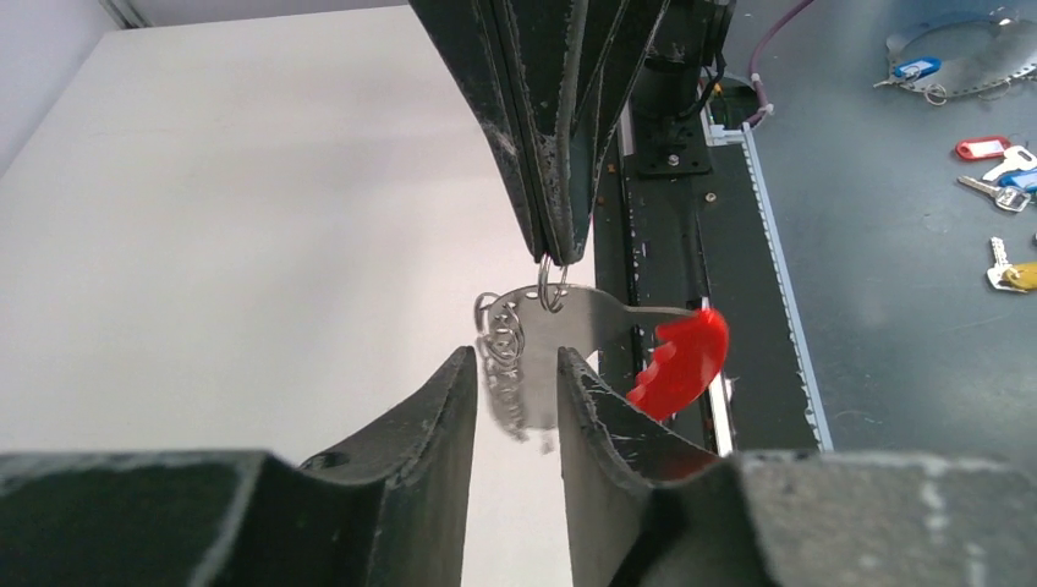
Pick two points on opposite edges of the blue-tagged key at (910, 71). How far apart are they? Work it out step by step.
Actual span ≈ 6.5 cm
Edge pixels: (878, 82), (941, 61)
Apparent span = √((941 − 878)² + (82 − 61)²) = 66 px
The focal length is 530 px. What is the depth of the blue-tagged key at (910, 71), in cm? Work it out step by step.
Depth = focal length × actual span / apparent span = 530 × 6.5 / 66 = 52.2 cm
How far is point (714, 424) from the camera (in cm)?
38.9
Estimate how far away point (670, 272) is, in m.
0.46
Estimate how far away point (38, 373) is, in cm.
47.8
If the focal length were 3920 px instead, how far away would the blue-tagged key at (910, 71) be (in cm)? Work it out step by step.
Depth = focal length × actual span / apparent span = 3920 × 6.5 / 66 = 386.1 cm
